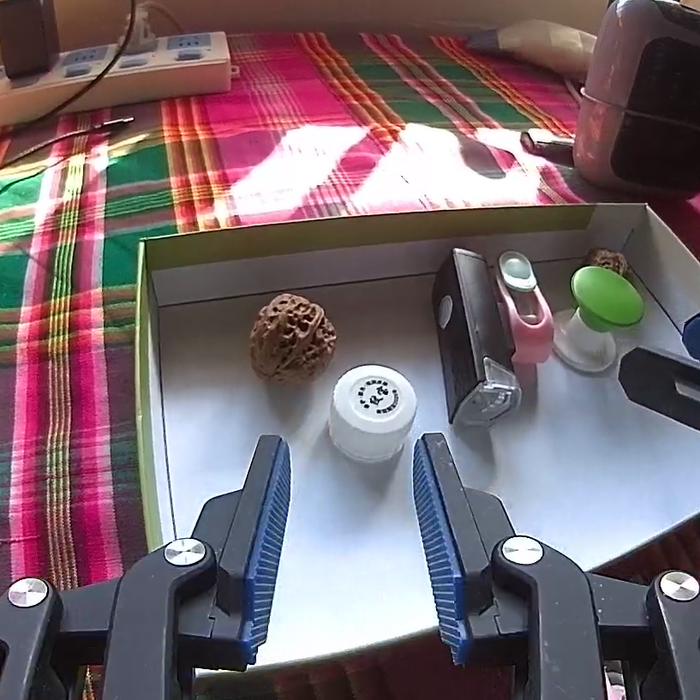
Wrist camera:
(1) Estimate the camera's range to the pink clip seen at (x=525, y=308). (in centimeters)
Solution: approximately 20.2 cm
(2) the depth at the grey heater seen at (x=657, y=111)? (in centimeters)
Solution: approximately 26.0 cm
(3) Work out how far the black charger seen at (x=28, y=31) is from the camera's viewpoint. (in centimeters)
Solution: approximately 28.3 cm
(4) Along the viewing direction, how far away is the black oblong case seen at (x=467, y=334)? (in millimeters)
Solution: approximately 178 mm
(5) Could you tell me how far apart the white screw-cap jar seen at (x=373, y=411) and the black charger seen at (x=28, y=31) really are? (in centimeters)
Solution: approximately 35.1 cm
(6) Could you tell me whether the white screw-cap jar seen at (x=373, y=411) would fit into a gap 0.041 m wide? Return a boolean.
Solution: true
